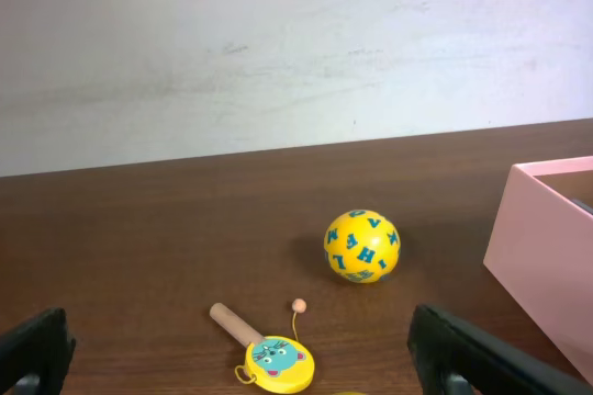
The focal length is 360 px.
Must the jaws be moved left so they line up with the yellow ball?
1) No 2) Yes
1)
would 500 millimeters of forward travel leave the gripper short of the yellow ball
1) No 2) Yes
1)
